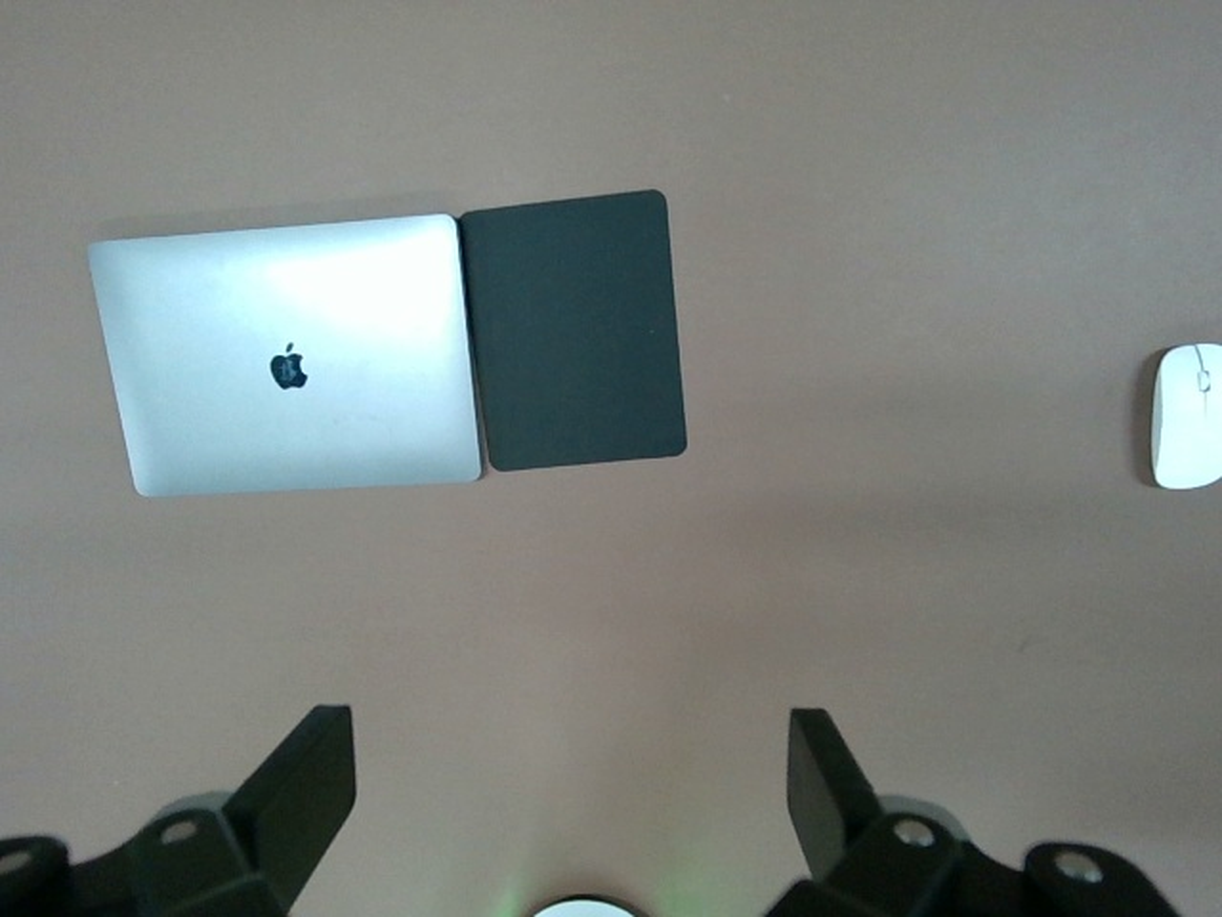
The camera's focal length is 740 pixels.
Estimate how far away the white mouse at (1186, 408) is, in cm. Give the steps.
Physical size ≈ 11.1 cm
Endpoints: (1186, 346), (1186, 488)
Size in pixels = 488 - 346 = 142 px
Distance = focal length × physical size / size in pixels = 740 × 11.1 / 142 = 57.8 cm
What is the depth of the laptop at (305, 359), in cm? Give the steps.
Physical size ≈ 30.2 cm
Endpoints: (114, 375), (468, 347)
Size in pixels = √((468 - 114)² + (375 - 347)²) = 355 px
Distance = focal length × physical size / size in pixels = 740 × 30.2 / 355 = 63.0 cm
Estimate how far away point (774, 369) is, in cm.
58.9
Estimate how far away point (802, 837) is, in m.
0.137
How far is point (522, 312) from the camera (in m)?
0.588
